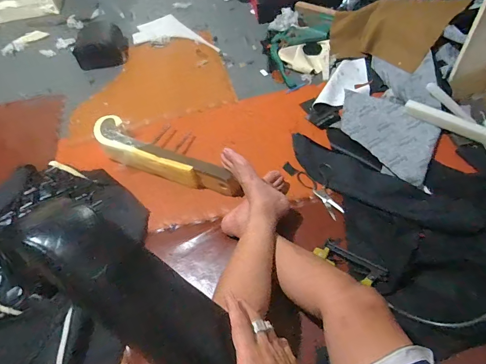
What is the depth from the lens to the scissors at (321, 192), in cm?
100.9
